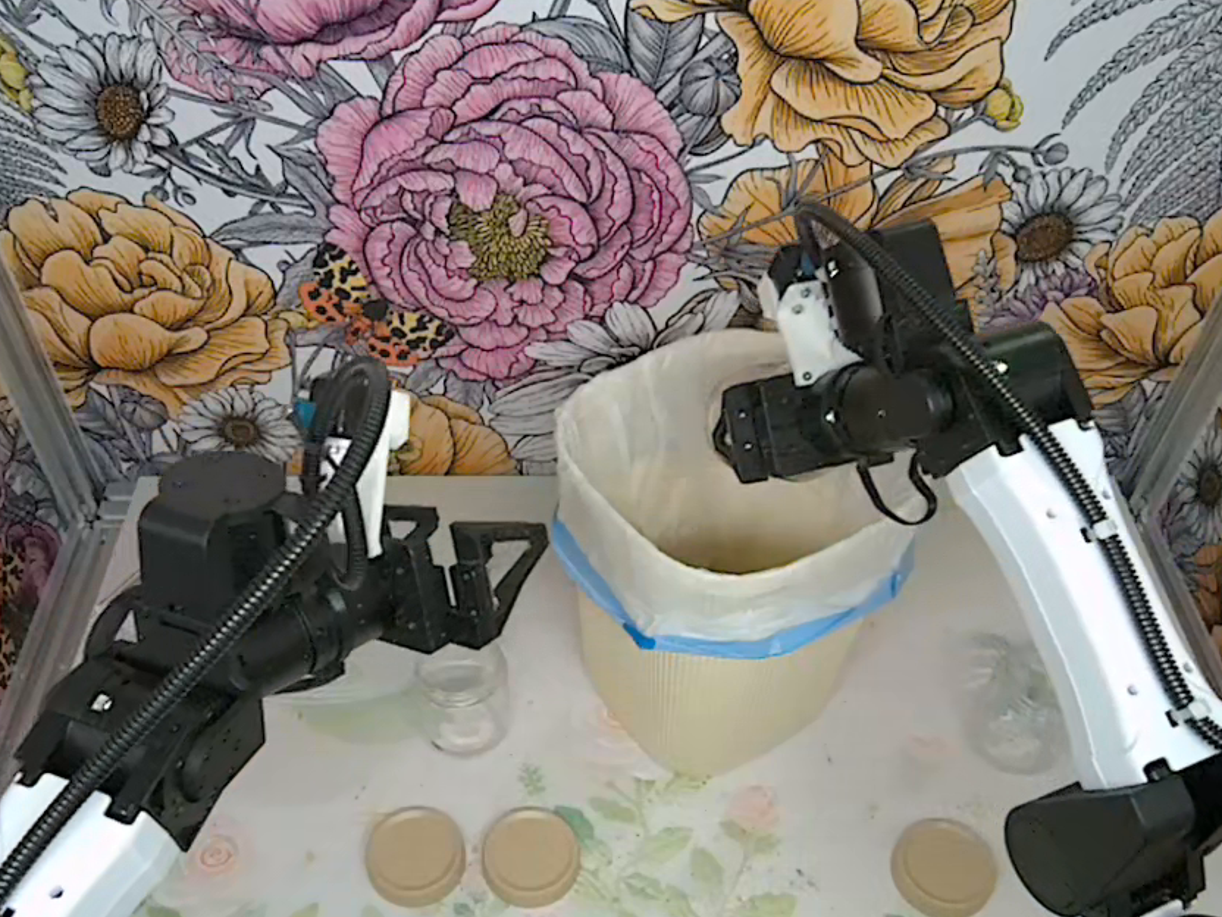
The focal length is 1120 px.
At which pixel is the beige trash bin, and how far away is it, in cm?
(683, 710), 84.9 cm
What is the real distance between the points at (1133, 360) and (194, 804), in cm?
105.0
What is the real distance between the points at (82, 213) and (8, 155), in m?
0.07
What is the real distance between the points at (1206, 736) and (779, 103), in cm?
64.8
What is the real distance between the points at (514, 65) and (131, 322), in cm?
46.2
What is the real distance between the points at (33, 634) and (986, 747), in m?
0.97
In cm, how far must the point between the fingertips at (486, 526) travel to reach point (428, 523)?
4.6
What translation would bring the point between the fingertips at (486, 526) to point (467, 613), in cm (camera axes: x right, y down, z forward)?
-0.4, 5.1, -8.5
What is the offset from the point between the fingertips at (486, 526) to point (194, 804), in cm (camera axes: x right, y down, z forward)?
-11.7, 13.5, -18.6
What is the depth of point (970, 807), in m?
0.99
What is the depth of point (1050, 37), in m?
0.91
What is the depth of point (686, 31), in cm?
90.5
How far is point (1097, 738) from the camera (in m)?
0.55
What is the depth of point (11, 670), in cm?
113.0
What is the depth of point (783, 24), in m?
0.90
